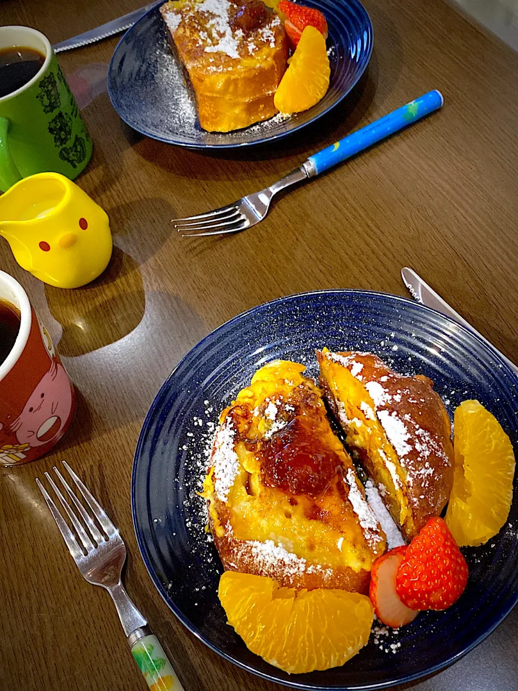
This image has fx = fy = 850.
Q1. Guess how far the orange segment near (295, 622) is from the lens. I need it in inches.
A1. Somewhere near 15.2 in.

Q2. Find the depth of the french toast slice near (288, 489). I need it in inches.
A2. The camera is 16.5 in from the french toast slice near (288, 489).

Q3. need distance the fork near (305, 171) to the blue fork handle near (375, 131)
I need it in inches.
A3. Close to 2.2 in.

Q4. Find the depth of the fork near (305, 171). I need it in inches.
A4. Around 22.6 in.

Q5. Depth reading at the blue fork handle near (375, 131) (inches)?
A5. The camera is 22.9 in from the blue fork handle near (375, 131).

